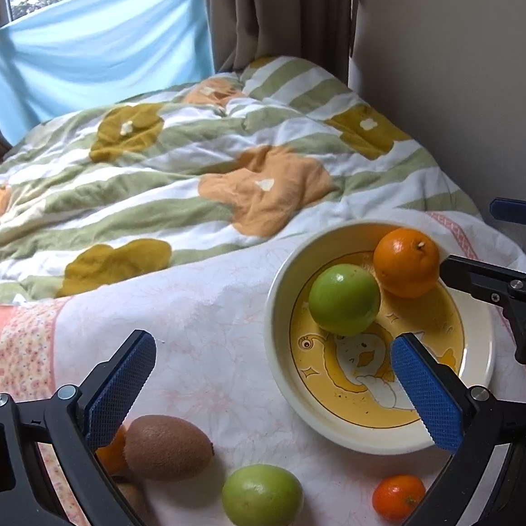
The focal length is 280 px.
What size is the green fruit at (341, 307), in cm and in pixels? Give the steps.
Real size ≈ 5.1 cm
Edges: (333, 332), (356, 265)
Size in pixels = sqrt((356 - 333)^2 + (332 - 265)^2) = 71 px
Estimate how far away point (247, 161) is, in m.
0.619
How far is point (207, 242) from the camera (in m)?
0.488
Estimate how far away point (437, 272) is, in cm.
20.0
